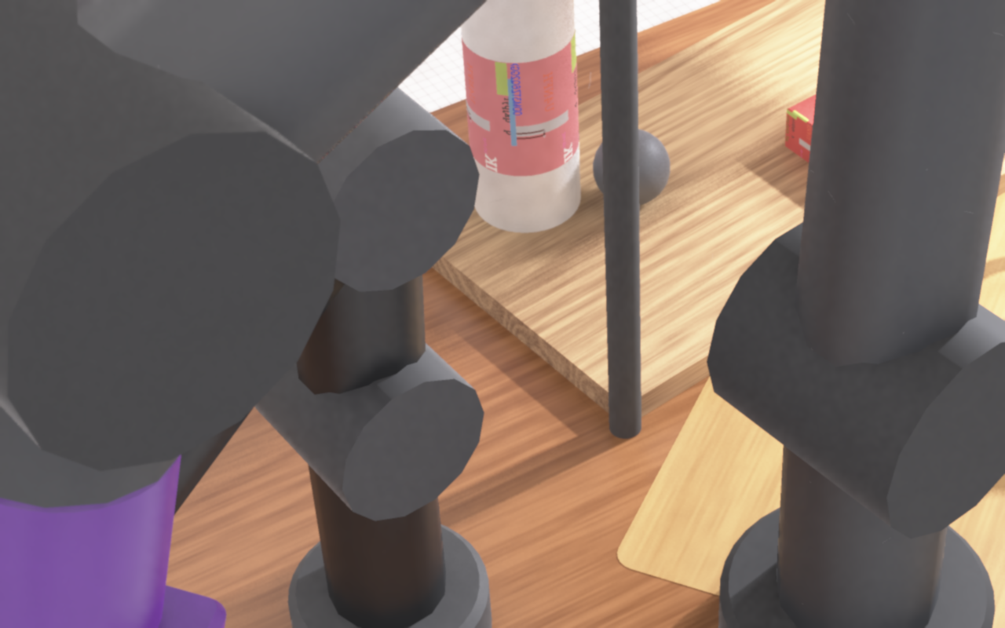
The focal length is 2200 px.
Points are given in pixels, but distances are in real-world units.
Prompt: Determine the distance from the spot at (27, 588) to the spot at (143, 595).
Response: 4 centimetres

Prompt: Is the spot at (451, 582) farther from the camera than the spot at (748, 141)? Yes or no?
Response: no

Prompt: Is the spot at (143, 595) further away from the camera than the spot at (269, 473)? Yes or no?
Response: no

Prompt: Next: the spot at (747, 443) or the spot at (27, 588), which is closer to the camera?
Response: the spot at (27, 588)

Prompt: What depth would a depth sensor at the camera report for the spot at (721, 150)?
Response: 126 centimetres

